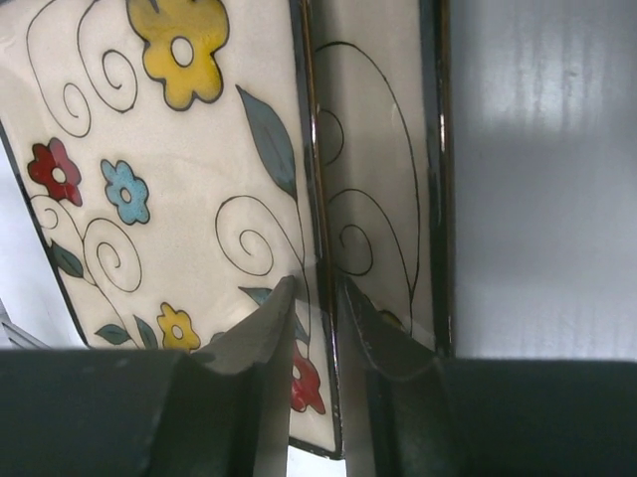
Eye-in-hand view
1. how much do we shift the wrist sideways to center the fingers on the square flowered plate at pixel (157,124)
left 6.6 centimeters
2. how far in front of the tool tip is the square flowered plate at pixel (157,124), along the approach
5.9 centimeters
